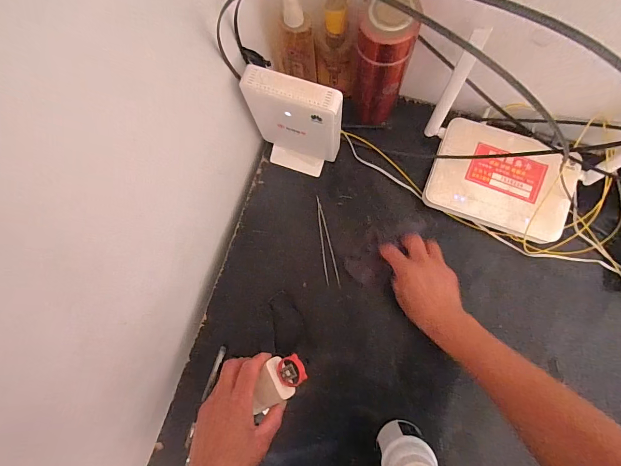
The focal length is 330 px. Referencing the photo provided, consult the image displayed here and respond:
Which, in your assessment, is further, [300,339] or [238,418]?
[300,339]

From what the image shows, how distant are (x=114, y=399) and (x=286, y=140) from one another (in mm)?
452

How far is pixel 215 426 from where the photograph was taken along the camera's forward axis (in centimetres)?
33.7

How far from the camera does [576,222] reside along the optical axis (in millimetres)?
484

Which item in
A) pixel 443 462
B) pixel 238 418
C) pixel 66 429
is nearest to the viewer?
pixel 238 418

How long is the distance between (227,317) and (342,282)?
0.187 m

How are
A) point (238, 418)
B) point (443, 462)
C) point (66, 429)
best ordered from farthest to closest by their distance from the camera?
point (443, 462) → point (66, 429) → point (238, 418)

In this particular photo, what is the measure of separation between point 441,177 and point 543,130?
168 mm

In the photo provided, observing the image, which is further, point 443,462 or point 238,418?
point 443,462

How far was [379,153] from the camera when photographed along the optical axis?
0.529m

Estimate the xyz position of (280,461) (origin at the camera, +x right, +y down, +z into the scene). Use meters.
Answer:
(-0.043, 0.326, 0.474)

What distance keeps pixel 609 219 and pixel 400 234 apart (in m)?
0.317

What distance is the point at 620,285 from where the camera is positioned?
1.562 feet

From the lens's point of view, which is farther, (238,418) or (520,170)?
(520,170)

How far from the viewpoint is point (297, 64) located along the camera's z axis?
45.8cm

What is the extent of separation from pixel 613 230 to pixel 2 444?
32.30 inches

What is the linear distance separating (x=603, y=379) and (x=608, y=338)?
0.187ft

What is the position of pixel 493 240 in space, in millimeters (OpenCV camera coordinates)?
(275, 11, 498)

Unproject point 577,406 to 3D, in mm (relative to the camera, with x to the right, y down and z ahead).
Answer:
(243, 158, 302)

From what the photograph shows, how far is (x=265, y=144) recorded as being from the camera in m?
0.539

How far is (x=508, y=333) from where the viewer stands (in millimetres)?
482

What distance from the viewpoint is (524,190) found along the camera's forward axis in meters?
0.464

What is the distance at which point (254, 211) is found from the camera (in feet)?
1.764
